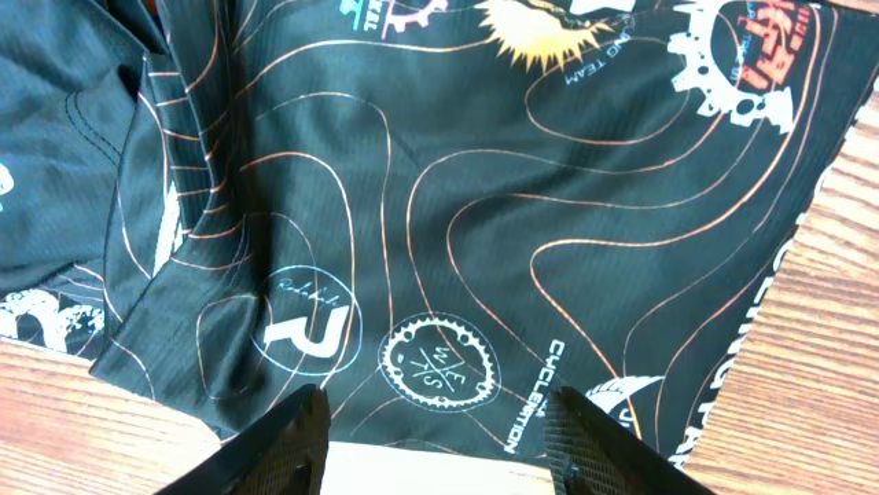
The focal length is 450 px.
Operator: Horizontal and vertical move so the jaws point at the cloth at [456, 204] (centimetres)? Don't use digits.
Robot: Right one centimetre / up two centimetres
Operator: Robot, how far forward along the approach axis is the cloth at [456, 204] from your fingertips (centimetres)? Don't use digits.
Robot: Seven centimetres
